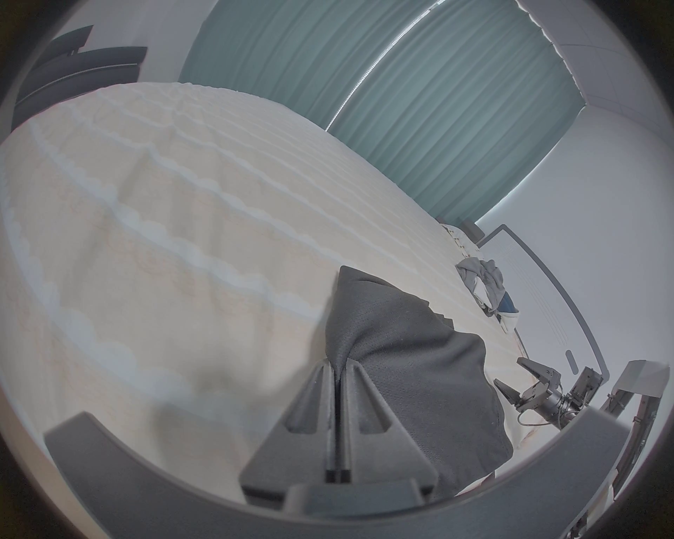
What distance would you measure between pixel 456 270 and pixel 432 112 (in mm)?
1360

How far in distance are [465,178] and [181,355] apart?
6.668 feet

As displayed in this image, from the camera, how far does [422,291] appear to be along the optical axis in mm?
282

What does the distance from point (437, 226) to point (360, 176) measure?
0.797 metres

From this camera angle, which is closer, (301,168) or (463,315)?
(301,168)

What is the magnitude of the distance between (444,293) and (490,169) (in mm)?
1801

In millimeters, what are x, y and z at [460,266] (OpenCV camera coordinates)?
(482, -13, 619)

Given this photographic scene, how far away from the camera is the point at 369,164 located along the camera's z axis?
1022 mm

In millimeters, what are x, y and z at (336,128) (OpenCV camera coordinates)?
(2, -1145, 1249)

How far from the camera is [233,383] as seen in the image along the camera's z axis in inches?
2.98

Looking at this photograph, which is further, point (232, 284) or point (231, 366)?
point (232, 284)

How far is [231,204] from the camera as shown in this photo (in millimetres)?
150

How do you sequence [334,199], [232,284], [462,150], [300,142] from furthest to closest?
[462,150] > [300,142] > [334,199] > [232,284]

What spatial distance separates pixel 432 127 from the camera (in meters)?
1.136

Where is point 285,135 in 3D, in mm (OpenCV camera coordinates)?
(-130, -344, 394)

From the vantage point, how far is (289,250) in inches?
6.33

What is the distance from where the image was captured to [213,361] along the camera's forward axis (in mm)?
77

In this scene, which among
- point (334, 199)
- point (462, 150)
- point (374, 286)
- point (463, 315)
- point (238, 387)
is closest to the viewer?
point (238, 387)

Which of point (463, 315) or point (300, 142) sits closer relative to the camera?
point (463, 315)

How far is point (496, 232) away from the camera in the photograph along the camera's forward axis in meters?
1.303

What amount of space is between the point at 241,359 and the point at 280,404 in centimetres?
3.2

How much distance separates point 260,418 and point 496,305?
0.749m

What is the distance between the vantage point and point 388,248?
30.2 centimetres
